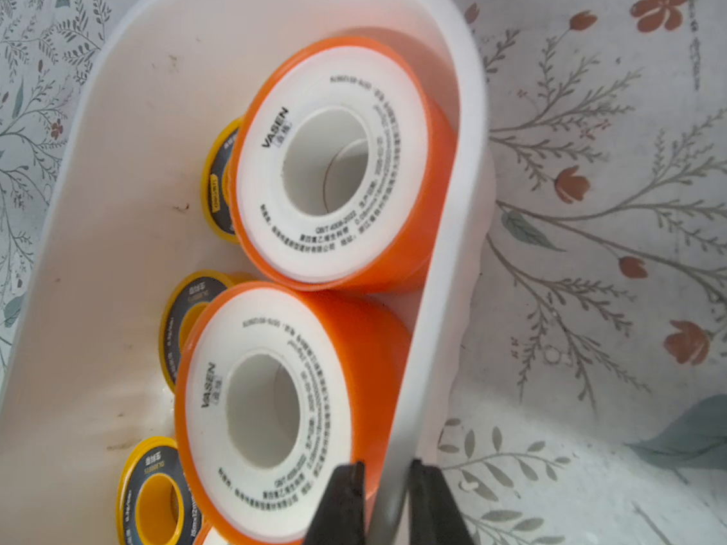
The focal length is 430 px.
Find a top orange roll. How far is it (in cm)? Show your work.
Position in the image: (346, 90)
Endpoints: (313, 290), (368, 39)
Span in pixels = √((368 − 313)² + (290 − 39)²) = 257 px
Physical span ≈ 7.1 cm
Depth = focal length × physical span ÷ span in pixels = 430 × 7.1 ÷ 257 = 11.9 cm
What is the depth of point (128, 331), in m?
0.193
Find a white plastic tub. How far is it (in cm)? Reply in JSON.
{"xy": [217, 26], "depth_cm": 16.0}
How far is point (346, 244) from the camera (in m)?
0.122
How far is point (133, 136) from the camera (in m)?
0.176
